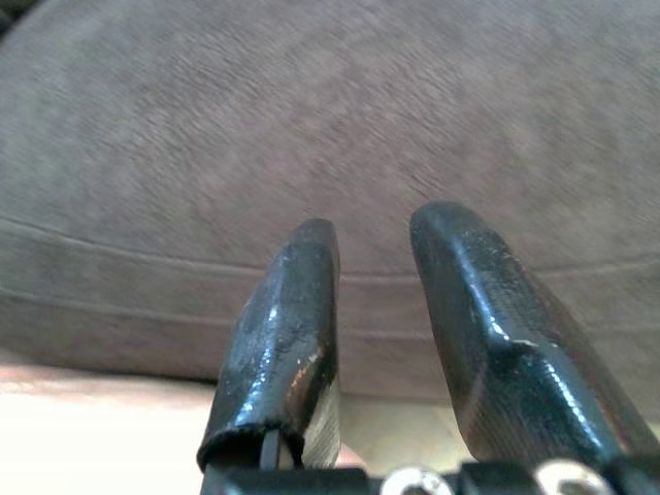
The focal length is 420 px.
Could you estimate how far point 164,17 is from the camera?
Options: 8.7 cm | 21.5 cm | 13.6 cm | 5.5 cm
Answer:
21.5 cm
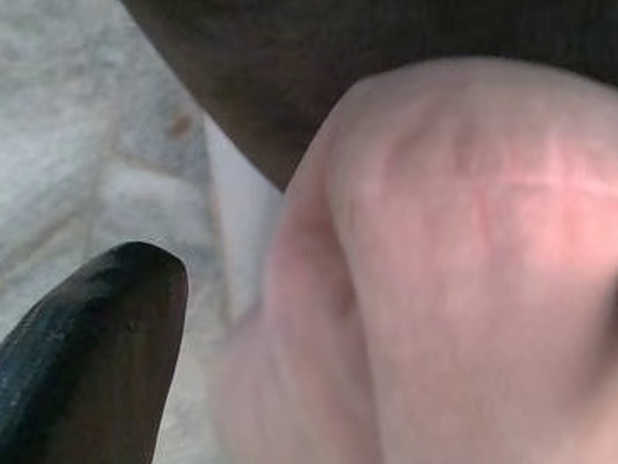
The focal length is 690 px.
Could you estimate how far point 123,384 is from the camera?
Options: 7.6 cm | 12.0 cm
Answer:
7.6 cm
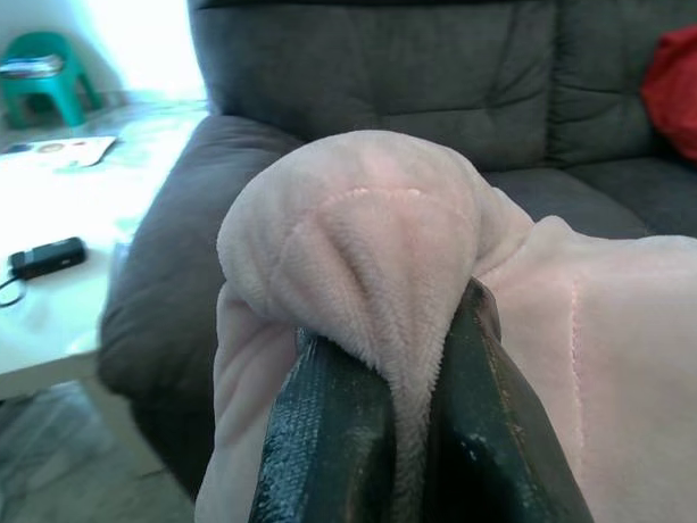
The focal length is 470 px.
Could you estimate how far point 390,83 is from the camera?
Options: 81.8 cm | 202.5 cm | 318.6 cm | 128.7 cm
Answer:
81.8 cm
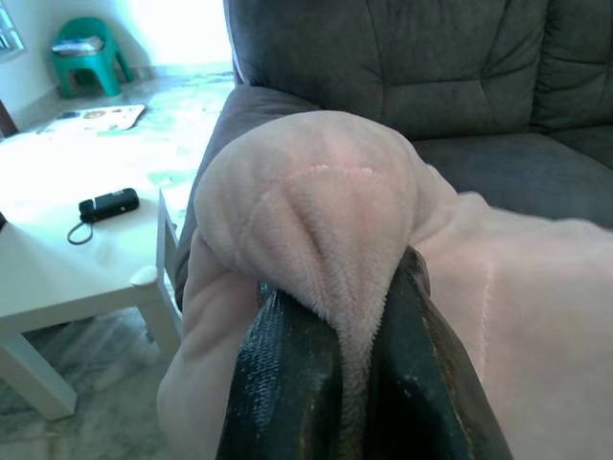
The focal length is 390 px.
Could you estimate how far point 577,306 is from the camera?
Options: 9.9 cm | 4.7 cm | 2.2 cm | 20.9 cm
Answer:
9.9 cm
